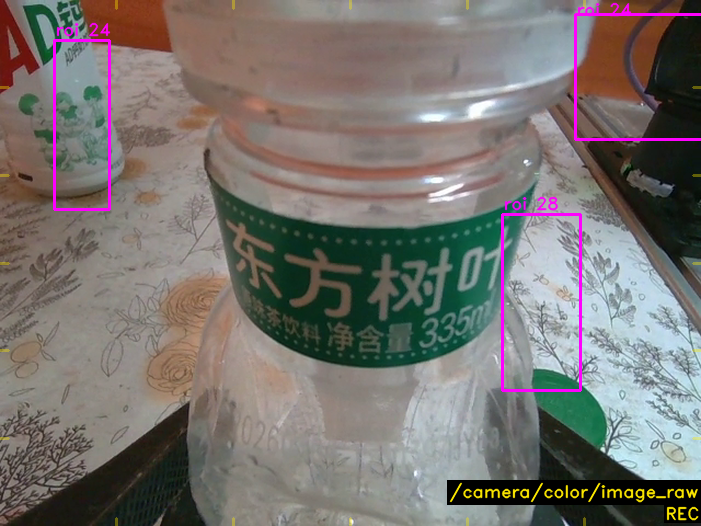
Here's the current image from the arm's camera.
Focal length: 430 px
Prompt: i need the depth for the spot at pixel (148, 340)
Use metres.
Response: 0.195m

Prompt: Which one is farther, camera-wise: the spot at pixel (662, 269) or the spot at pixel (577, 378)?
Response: the spot at pixel (662, 269)

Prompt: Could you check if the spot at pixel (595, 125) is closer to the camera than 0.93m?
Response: yes

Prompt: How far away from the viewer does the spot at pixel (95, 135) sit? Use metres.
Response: 0.274m

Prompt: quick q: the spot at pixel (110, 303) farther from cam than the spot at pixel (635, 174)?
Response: no

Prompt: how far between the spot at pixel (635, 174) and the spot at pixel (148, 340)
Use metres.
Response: 0.377m

